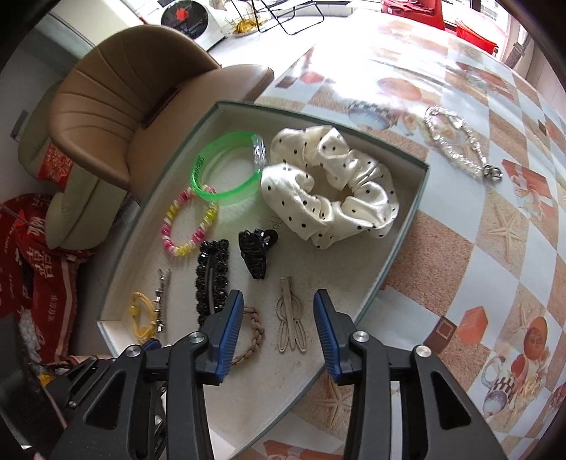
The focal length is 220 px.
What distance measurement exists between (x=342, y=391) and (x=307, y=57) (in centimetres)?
37.3

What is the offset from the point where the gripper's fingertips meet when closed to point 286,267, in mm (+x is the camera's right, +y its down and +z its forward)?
(6, -18, 30)

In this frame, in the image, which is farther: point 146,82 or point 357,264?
point 146,82

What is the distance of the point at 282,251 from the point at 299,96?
17.4 cm

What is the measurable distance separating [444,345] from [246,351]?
0.15 m

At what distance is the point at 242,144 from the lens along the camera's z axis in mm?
196

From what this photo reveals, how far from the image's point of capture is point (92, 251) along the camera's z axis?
1.10m

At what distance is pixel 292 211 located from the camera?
12.2cm

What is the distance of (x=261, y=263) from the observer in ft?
0.50

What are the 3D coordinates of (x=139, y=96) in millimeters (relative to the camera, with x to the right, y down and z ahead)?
(-486, -511, 522)

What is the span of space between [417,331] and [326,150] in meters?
0.14

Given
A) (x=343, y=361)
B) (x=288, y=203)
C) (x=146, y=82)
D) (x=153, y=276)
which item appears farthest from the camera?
(x=146, y=82)

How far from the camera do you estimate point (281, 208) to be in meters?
0.13

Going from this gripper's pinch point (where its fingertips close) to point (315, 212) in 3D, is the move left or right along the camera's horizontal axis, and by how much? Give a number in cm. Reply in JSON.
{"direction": "right", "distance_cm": 2.1}

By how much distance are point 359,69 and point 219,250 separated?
259 mm

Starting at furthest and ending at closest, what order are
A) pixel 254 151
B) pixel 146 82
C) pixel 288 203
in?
pixel 146 82 > pixel 254 151 > pixel 288 203

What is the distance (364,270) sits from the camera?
14.2cm

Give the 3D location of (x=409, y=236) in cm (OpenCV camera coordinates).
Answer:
(9.8, -0.4, 14.0)

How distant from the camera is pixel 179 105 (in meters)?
0.49

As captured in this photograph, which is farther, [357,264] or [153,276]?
[153,276]

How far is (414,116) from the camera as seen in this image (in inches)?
6.14

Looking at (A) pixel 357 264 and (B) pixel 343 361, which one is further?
(A) pixel 357 264

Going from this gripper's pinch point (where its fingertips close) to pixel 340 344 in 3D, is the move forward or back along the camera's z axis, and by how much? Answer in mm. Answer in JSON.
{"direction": "back", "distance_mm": 55}

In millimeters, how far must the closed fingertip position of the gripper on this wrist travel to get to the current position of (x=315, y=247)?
49

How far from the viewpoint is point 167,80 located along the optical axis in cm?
52.0

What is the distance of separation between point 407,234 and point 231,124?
0.20 metres

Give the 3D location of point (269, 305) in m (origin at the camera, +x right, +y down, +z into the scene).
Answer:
(-0.006, 0.047, 0.156)
